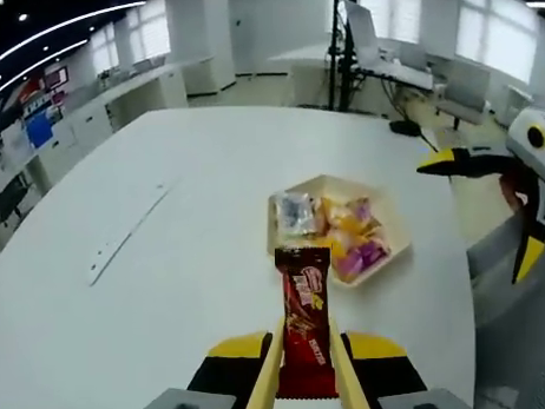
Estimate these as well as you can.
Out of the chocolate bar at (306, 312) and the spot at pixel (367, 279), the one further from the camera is the spot at pixel (367, 279).
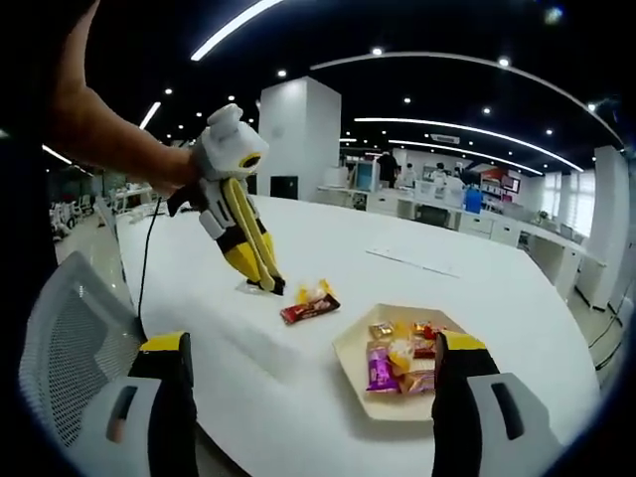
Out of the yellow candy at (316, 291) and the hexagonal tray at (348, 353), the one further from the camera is the yellow candy.
